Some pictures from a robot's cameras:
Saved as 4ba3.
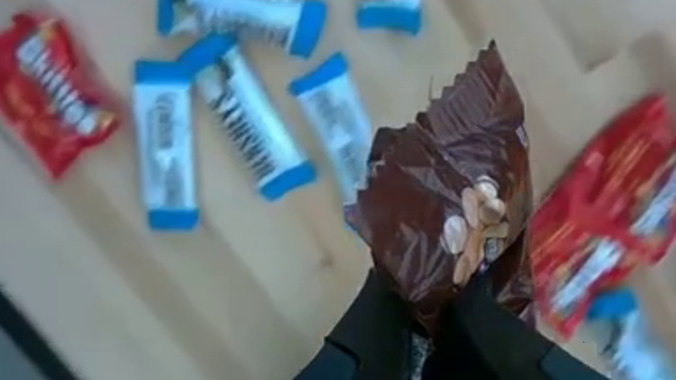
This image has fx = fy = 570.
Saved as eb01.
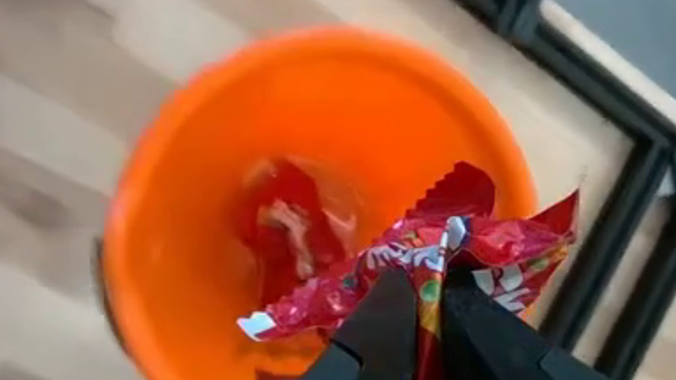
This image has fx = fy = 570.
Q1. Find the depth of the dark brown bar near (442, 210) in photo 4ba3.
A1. The depth at the dark brown bar near (442, 210) in photo 4ba3 is 3.5 inches.

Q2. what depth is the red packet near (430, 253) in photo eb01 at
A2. From the lens, the red packet near (430, 253) in photo eb01 is about 4.1 inches away.

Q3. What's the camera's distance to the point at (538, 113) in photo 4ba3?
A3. The point at (538, 113) in photo 4ba3 appears at a camera distance of 12.1 inches.

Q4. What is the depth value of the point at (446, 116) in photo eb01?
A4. The estimated depth of the point at (446, 116) in photo eb01 from the camera is 9.4 inches.

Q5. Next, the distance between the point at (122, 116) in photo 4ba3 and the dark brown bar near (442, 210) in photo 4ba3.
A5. The estimated distance from the dark brown bar near (442, 210) in photo 4ba3 to the point at (122, 116) in photo 4ba3 is 11.3 inches.

